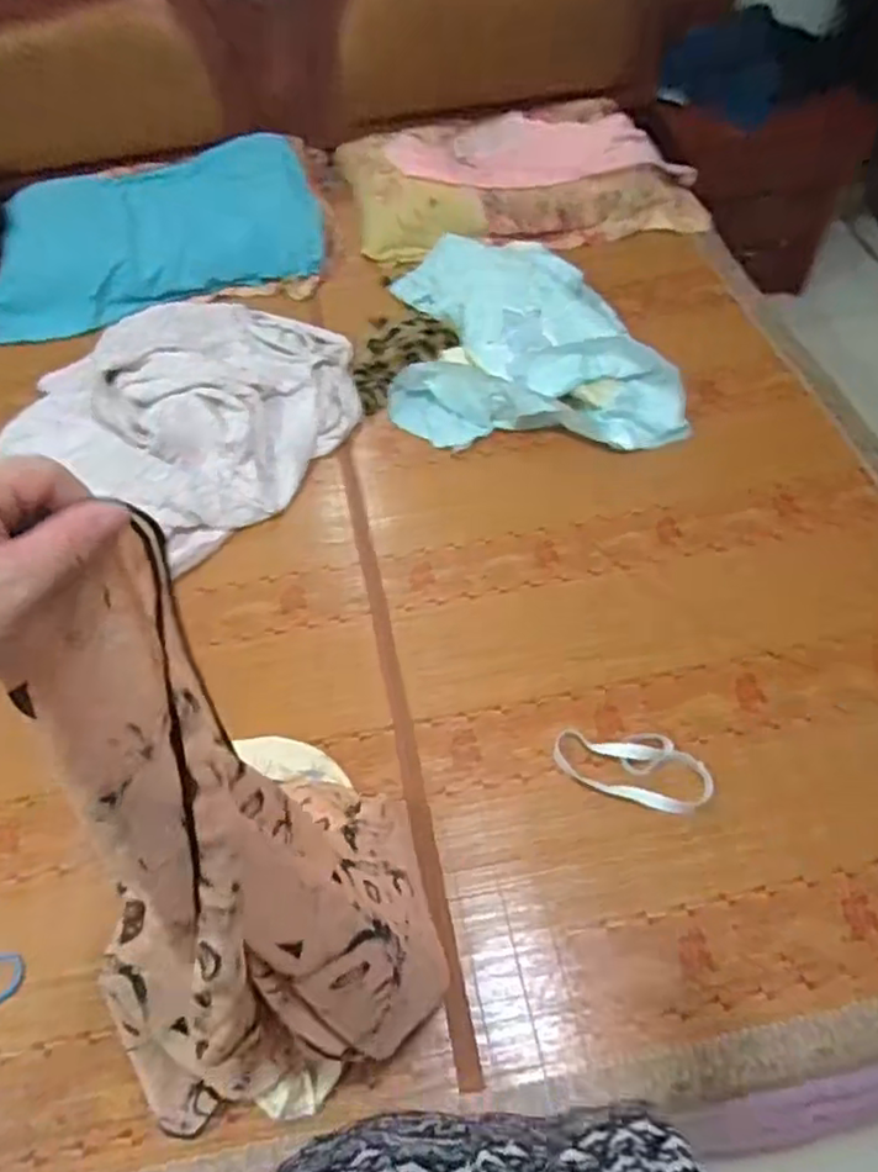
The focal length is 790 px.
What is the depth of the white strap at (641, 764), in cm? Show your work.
Edge pixels: (556, 739), (714, 792)
True size ≈ 21.8 cm
Apparent size = √((714 - 556)² + (792 - 739)²) = 167 px
Distance = focal length · true size / apparent size = 790 · 21.8 / 167 = 103.1 cm
